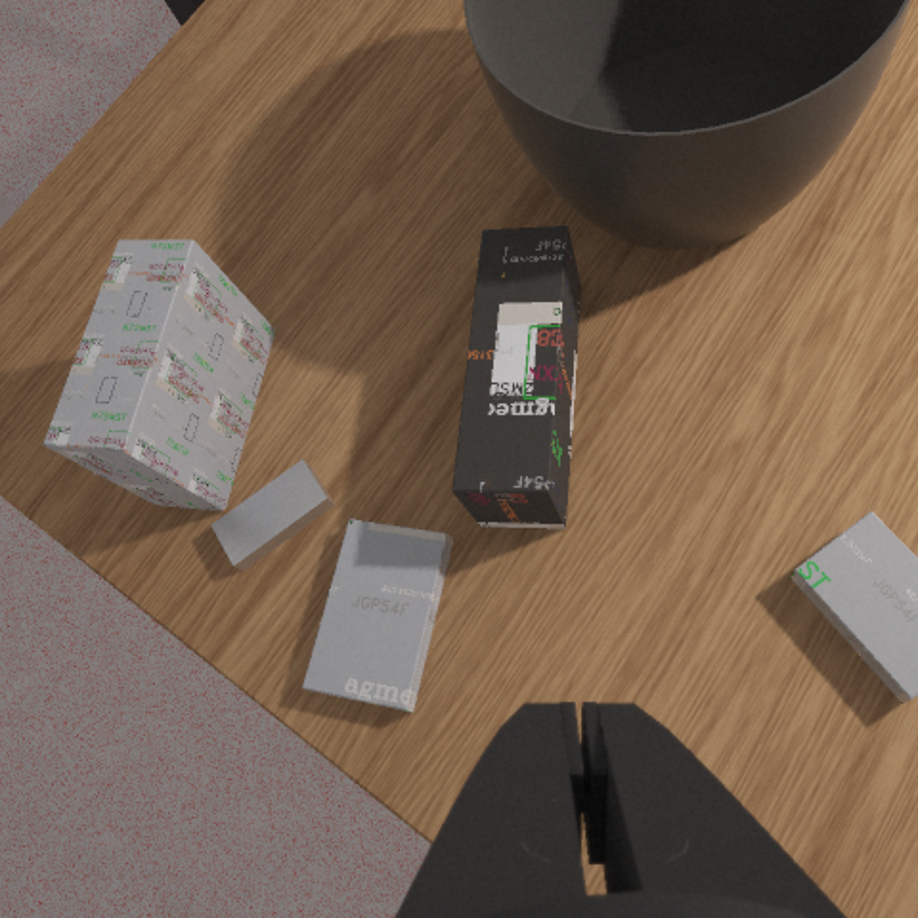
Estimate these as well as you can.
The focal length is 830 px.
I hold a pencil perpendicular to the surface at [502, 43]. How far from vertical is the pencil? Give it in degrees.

80°

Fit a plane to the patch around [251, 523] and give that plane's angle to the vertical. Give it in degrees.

90°

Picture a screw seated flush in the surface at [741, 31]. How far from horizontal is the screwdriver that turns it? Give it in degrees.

25°

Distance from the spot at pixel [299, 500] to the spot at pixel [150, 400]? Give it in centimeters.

10.3 centimeters

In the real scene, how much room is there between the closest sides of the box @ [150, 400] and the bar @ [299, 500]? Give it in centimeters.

1.0 centimeters

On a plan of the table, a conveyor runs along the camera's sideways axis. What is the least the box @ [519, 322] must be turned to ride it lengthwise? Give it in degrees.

84°

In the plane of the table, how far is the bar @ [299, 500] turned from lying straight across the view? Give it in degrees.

33°

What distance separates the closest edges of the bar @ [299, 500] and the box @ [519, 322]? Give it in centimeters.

9.3 centimeters

